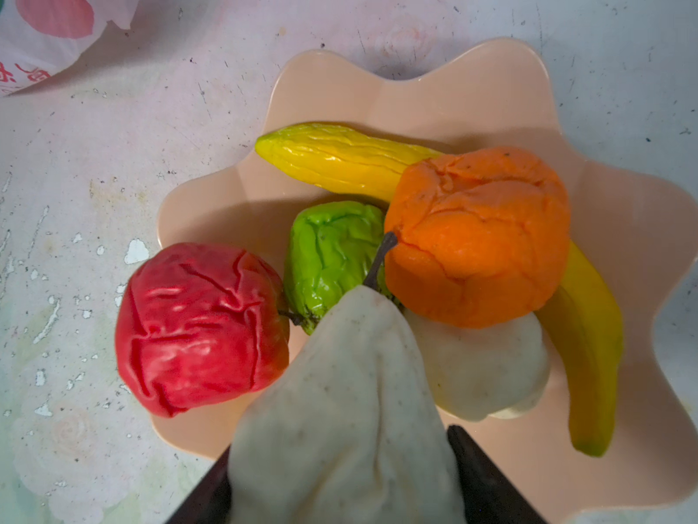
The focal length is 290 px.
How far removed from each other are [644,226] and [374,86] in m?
0.14

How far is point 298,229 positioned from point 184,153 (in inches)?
5.95

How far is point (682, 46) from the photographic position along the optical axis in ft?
0.62

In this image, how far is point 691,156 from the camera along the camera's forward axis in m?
0.18

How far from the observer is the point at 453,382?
118 mm

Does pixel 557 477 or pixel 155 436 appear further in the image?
pixel 155 436

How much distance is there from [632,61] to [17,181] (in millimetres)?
462

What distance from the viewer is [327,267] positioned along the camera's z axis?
128 mm

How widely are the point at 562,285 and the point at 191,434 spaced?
0.625 ft

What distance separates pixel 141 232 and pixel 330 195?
16.3cm

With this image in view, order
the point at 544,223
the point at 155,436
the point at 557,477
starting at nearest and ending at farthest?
the point at 544,223 < the point at 557,477 < the point at 155,436

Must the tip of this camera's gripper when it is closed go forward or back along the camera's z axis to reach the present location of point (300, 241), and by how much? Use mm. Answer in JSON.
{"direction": "forward", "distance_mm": 42}

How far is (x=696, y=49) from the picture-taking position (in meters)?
0.19

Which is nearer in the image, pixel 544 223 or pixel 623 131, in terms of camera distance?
pixel 544 223

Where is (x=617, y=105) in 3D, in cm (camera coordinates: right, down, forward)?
(16.9, -9.2, 19.1)

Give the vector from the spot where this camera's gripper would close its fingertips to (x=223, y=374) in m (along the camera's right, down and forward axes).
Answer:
(-0.045, -0.014, 0.016)

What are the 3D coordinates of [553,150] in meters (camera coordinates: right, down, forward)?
(0.099, -0.050, 0.145)

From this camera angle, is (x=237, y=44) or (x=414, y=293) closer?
(x=414, y=293)

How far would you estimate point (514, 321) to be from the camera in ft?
0.39

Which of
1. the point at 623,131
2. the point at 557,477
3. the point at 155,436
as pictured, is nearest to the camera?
the point at 557,477

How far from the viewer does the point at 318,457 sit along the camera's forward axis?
0.07m

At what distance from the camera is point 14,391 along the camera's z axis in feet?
0.78

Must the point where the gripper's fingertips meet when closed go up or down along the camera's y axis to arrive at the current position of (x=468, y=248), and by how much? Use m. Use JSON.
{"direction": "up", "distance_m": 0.058}

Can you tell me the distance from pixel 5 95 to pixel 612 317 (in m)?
0.45

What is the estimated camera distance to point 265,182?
0.17 m

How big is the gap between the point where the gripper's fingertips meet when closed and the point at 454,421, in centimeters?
8.2

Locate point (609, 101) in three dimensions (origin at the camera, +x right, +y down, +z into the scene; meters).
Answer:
(0.165, -0.096, 0.192)
